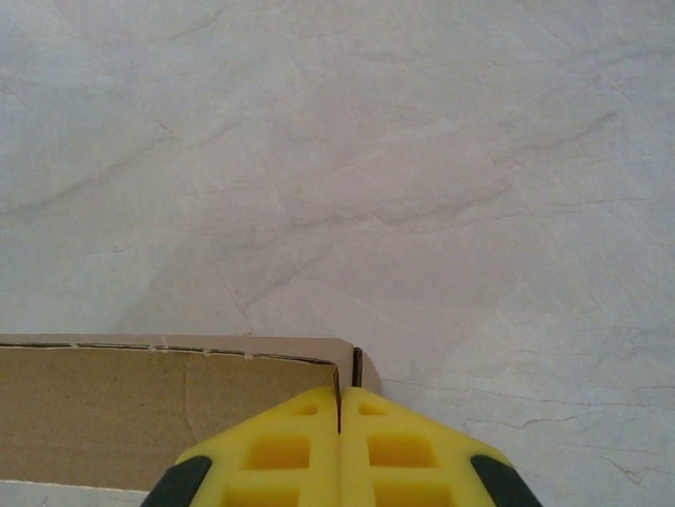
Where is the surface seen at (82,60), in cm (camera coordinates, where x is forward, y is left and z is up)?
(39.8, 24.2, 18.8)

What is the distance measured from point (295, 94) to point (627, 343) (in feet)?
0.958

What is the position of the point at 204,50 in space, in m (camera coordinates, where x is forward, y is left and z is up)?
(0.379, 0.118, 0.189)

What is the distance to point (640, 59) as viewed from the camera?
30.9 cm

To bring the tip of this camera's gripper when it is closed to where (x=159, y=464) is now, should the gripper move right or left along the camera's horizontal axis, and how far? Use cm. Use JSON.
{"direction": "left", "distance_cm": 5.1}

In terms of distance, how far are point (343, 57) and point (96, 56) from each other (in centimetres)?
24.3

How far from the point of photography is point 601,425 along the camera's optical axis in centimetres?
22.2

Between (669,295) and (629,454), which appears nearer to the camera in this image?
(629,454)

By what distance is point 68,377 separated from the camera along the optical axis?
123 millimetres

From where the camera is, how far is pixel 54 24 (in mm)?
426

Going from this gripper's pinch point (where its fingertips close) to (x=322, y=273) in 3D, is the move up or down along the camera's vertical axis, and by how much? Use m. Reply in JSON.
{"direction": "up", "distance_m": 0.023}

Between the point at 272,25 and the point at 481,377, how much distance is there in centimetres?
34.4

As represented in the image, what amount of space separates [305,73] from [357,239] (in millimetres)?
162

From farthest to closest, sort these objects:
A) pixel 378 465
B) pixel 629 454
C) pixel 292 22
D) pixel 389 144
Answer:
pixel 292 22
pixel 389 144
pixel 629 454
pixel 378 465

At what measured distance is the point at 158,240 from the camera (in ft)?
1.009

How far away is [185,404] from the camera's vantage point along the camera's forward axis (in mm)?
115

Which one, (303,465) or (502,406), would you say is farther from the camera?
(502,406)

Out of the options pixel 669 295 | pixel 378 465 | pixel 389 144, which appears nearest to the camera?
pixel 378 465

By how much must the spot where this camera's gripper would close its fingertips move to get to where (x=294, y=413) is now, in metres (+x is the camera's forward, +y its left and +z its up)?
(-0.014, 0.009, 0.005)

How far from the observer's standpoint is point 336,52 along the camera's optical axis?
1.163ft

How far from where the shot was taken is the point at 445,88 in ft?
1.062

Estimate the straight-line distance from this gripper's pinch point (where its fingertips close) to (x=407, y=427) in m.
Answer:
0.024

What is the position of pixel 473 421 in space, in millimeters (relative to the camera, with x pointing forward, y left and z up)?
(232, -79, -94)

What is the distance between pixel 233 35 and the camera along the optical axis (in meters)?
0.381

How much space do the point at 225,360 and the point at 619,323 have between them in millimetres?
236

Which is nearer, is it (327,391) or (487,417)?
(327,391)

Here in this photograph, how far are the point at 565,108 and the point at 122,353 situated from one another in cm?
32.5
